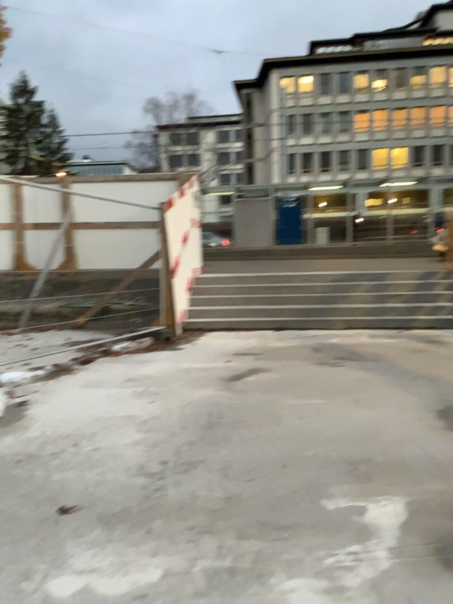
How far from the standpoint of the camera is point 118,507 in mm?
2742

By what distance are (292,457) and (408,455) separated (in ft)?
2.44

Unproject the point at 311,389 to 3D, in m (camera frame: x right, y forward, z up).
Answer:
(0.78, 4.55, -0.85)

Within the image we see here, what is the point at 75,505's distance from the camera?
9.10 ft

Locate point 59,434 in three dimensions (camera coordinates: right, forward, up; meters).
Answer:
(-1.25, 3.75, -1.04)

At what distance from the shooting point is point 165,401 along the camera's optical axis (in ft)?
14.4

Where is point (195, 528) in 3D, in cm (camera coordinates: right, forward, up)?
(-15, 252, -117)

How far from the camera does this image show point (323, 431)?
3.64 meters

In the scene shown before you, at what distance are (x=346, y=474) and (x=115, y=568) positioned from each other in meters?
1.46

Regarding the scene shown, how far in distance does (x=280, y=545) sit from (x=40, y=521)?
4.13 feet

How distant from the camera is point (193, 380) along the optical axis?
4.97 m

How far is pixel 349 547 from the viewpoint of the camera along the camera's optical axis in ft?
7.66

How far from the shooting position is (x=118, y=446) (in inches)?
138

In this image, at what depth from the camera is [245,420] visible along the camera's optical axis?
12.8 feet

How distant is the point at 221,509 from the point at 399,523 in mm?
904

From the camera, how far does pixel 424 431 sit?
358cm
